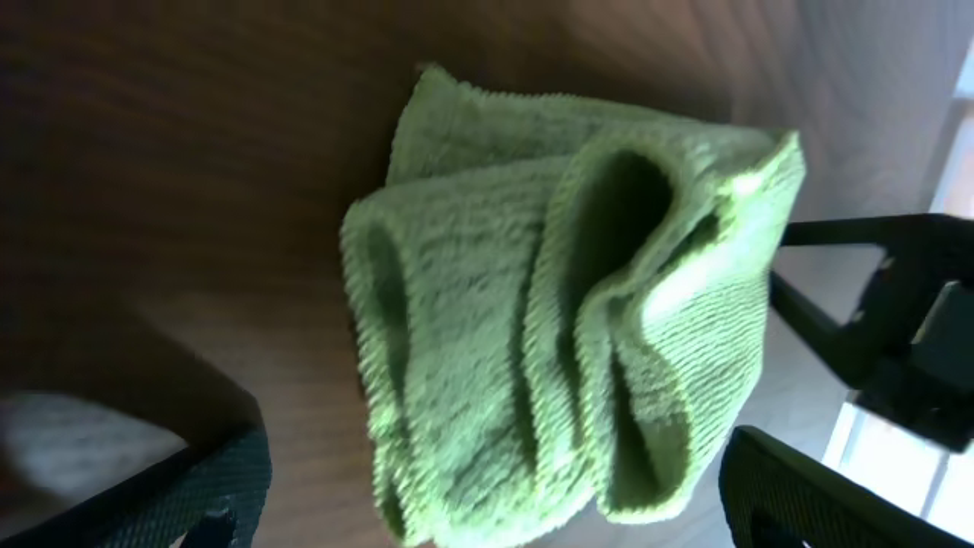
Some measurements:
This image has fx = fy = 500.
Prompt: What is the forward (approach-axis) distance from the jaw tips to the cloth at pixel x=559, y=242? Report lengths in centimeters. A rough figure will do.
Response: 2 centimeters.

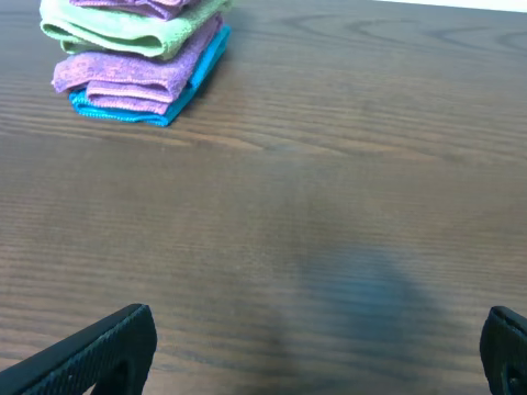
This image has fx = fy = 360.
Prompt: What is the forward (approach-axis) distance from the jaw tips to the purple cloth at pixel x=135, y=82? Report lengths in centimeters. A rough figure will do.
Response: 24 centimeters.

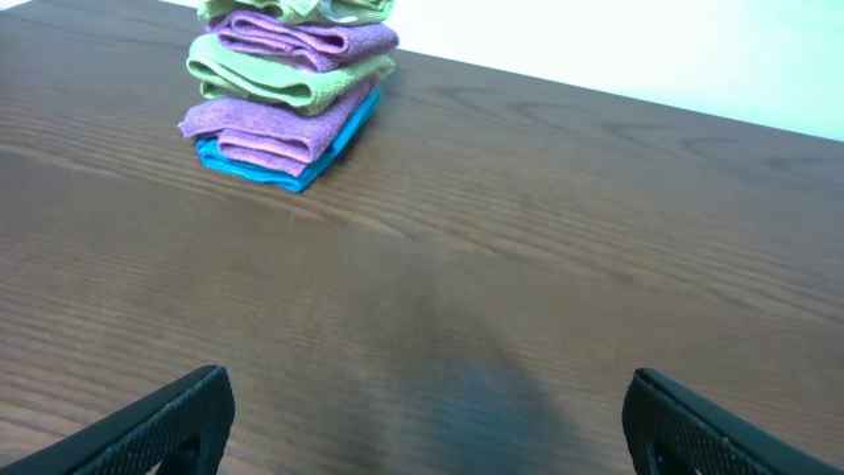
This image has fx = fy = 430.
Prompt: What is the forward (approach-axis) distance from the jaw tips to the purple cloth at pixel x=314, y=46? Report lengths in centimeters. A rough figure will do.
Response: 27 centimeters.

